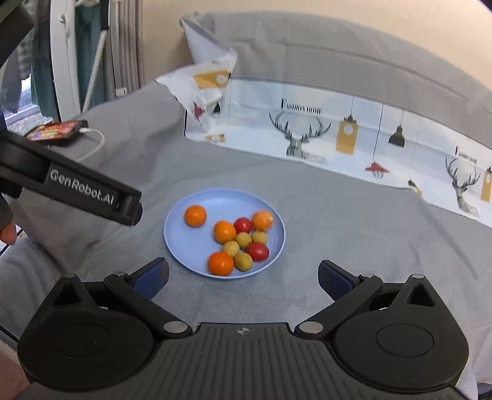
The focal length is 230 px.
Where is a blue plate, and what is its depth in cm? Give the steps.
Pixel: (192, 246)
Opposite edges: (164, 233), (285, 233)
Span in pixels = 285 − 164 = 121 px
Actual span ≈ 19.4 cm
Distance from the camera = focal length × actual span / span in pixels = 230 × 19.4 / 121 = 36.9 cm
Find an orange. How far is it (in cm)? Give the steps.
Pixel: (221, 263)
Opposite edges: (207, 262), (233, 265)
Span in pixels = √((233 − 207)² + (265 − 262)²) = 26 px
Actual span ≈ 3.7 cm
Distance from the camera = focal length × actual span / span in pixels = 230 × 3.7 / 26 = 32.7 cm
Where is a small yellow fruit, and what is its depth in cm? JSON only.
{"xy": [243, 260], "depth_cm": 32.4}
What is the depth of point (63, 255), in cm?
26.4
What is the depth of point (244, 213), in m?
0.418
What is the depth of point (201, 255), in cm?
34.4
